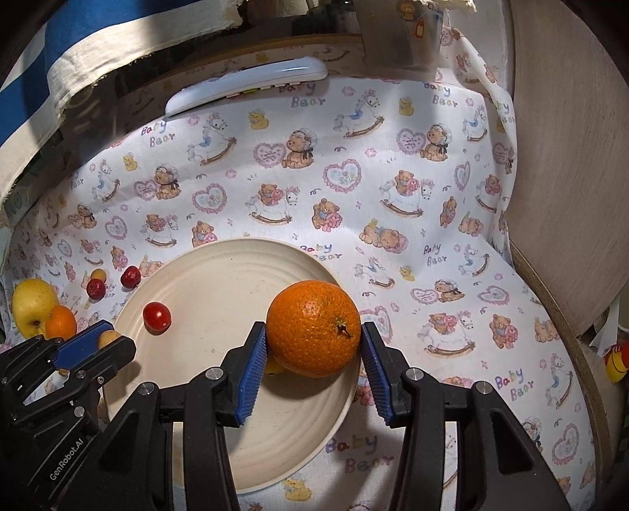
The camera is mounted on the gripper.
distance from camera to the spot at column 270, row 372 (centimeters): 13.2
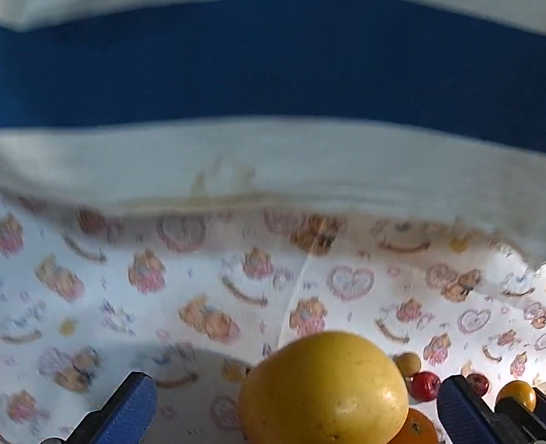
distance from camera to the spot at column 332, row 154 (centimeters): 14.7
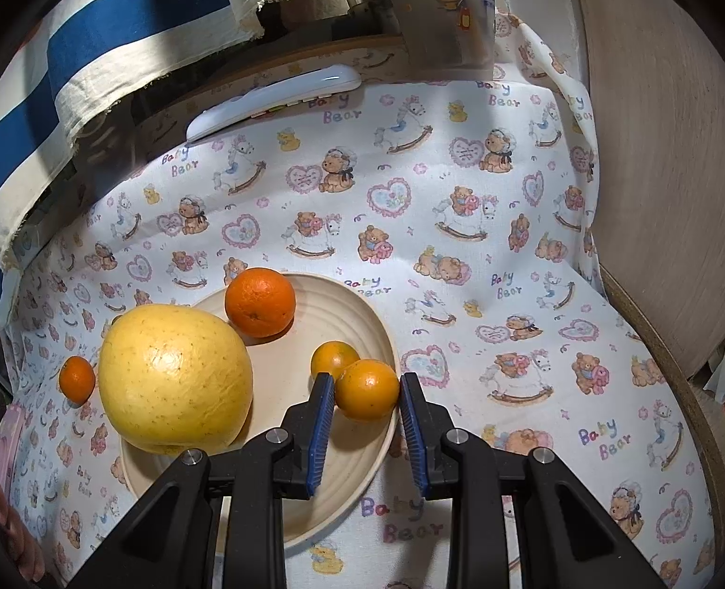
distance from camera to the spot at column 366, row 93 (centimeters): 17.3
